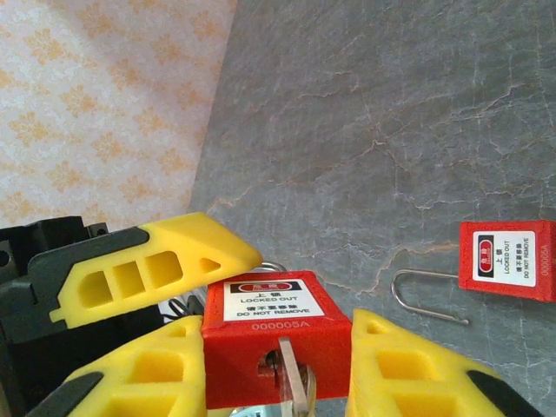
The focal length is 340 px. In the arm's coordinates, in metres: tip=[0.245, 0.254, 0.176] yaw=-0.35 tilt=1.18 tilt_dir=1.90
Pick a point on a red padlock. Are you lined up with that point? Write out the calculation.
Red padlock: at (274, 334)
Spot straight below the gripper: (536, 329)
Error right in the picture ≈ 0.012 m (as if seen from straight overhead; perspective puts the point's pixel left of the landing spot)
Error up in the picture ≈ 0.000 m
Picture right, in the arm's axes = (cos(yaw), sin(yaw)) = (cos(-0.35), sin(-0.35)) = (0.939, -0.343)
Picture up, in the arm's axes = (-sin(yaw), cos(yaw)) = (0.343, 0.939)
Move = error right * picture right + error up * picture up = 0.012 * (0.939, -0.343) + 0.000 * (0.343, 0.939) = (0.011, -0.004) m
Goal = tip + move = (0.245, 0.254) + (0.011, -0.004) = (0.256, 0.250) m
Distance to move = sqrt(0.011^2 + (-0.004)^2) = 0.012 m
Lined up (within 0.02 m)? 0.012 < 0.02, so yes
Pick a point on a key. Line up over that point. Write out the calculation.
Key: at (291, 374)
Spot straight below the gripper: (536, 329)
Error right in the picture ≈ 0.018 m (as if seen from straight overhead; perspective puts the point's pixel left of the landing spot)
Error up in the picture ≈ -0.008 m
Picture right, in the arm's axes = (cos(yaw), sin(yaw)) = (cos(-0.35), sin(-0.35)) = (0.939, -0.343)
Picture up, in the arm's axes = (-sin(yaw), cos(yaw)) = (0.343, 0.939)
Move = error right * picture right + error up * picture up = 0.018 * (0.939, -0.343) + (-0.008) * (0.343, 0.939) = (0.014, -0.014) m
Goal = tip + move = (0.245, 0.254) + (0.014, -0.014) = (0.259, 0.240) m
Distance to move = sqrt(0.014^2 + (-0.014)^2) = 0.01980 m
Lined up already (within 0.02 m)? 0.01980 < 0.02, so yes
